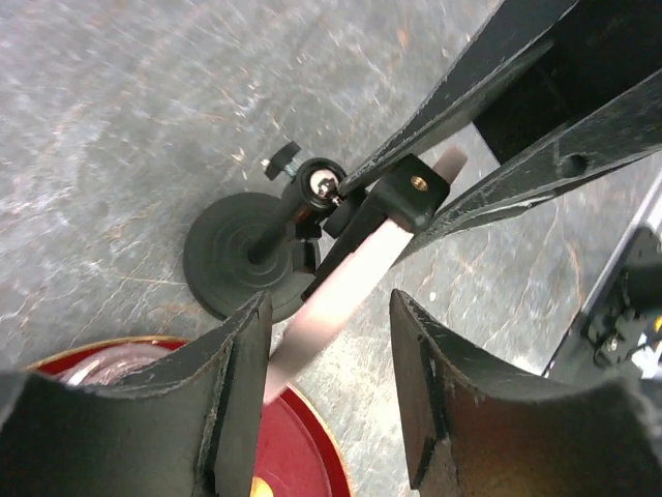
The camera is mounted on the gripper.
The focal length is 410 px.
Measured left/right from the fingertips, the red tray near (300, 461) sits 27 mm left.
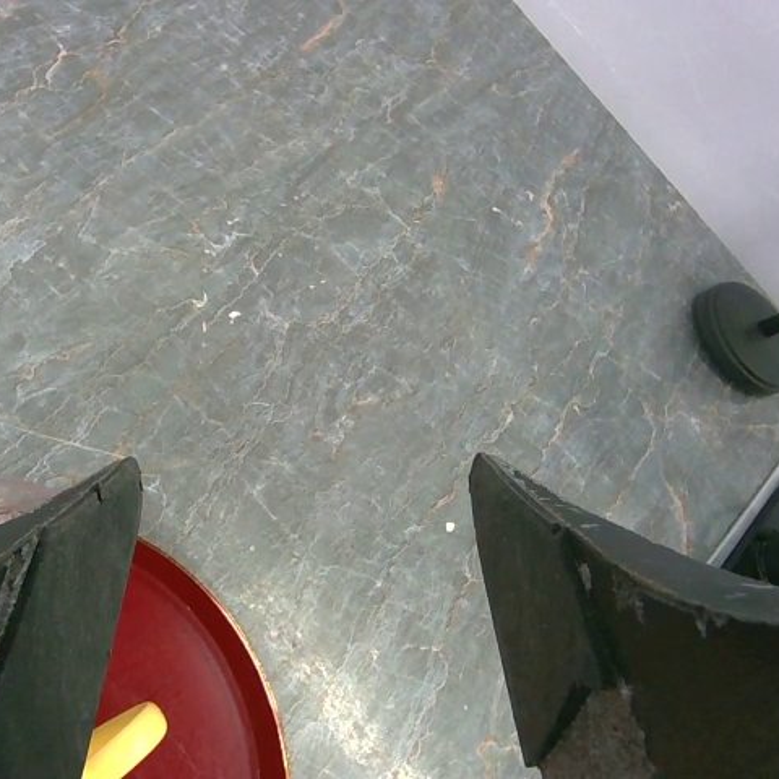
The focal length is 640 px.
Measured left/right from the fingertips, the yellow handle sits 71 mm left.
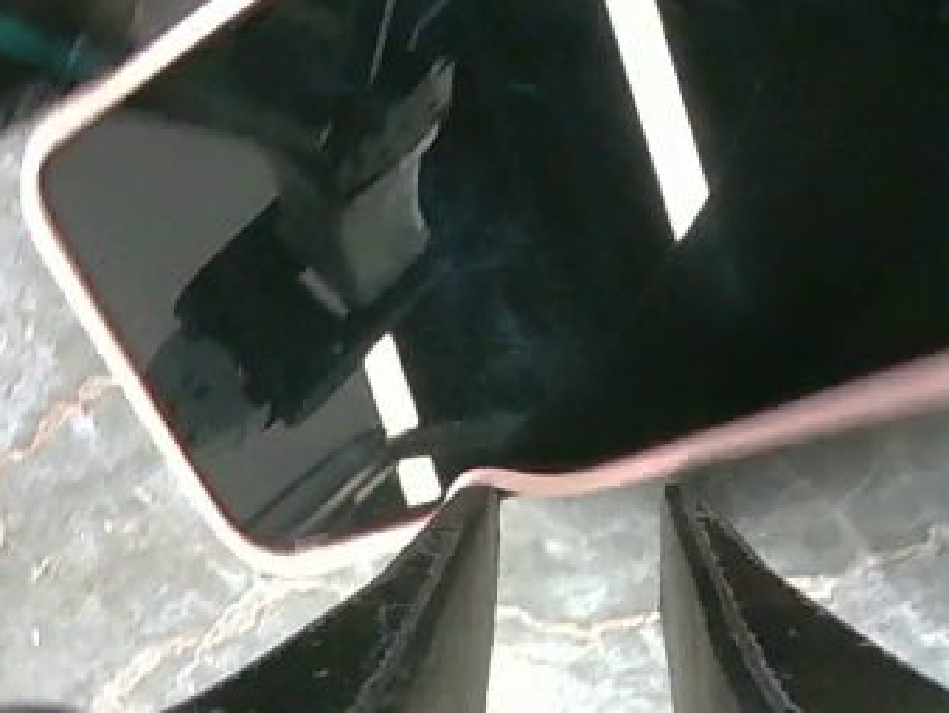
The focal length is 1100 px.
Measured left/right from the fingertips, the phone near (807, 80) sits 25 mm right.
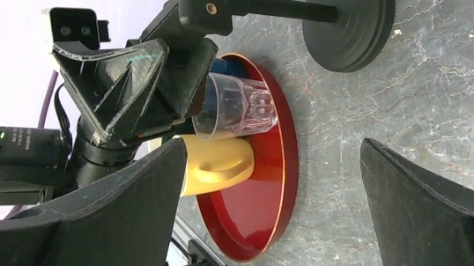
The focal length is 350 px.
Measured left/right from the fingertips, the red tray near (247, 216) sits 43 mm left.
